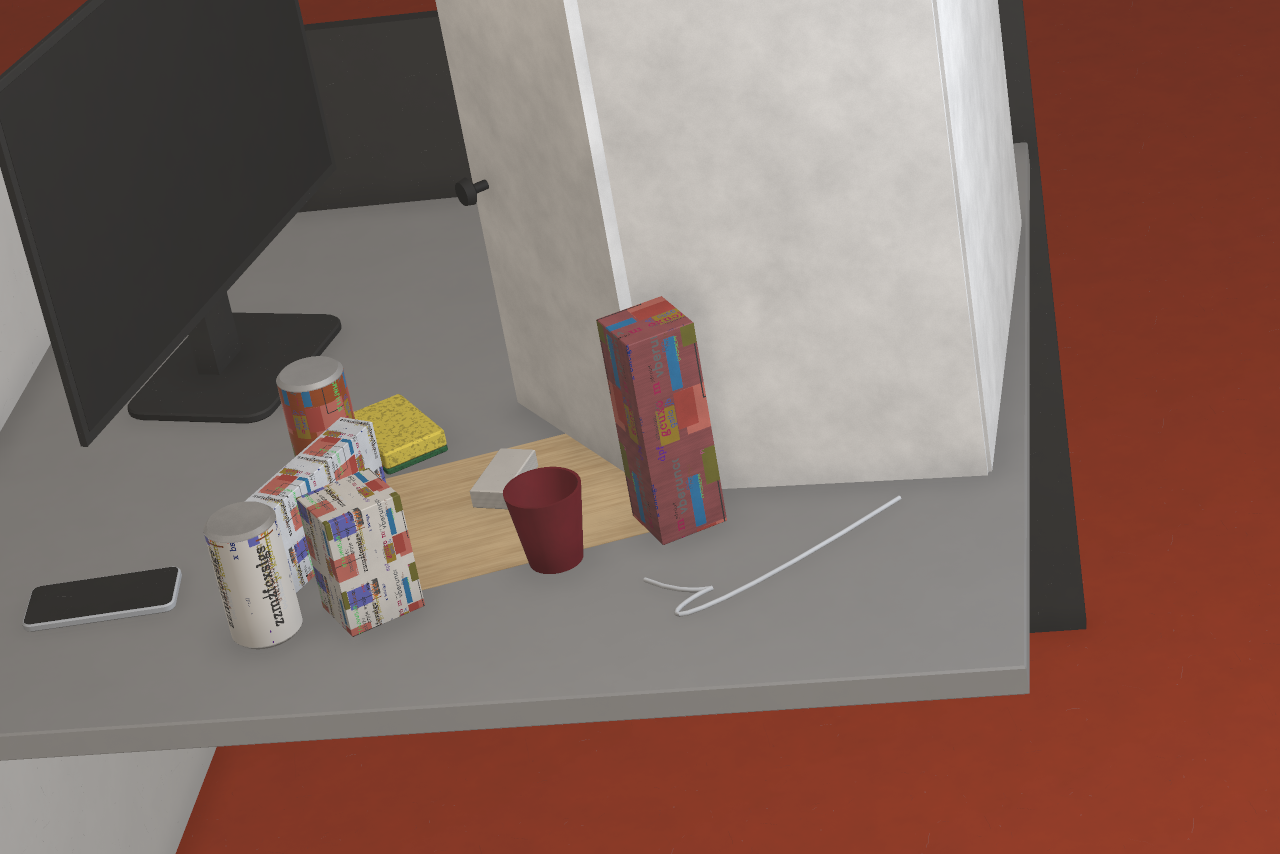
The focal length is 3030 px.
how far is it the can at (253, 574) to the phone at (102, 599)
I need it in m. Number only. 0.22
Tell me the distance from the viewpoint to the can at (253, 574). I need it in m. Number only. 2.70
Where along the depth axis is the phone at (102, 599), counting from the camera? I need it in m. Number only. 2.85
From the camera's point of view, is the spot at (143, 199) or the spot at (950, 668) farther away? spot at (143, 199)
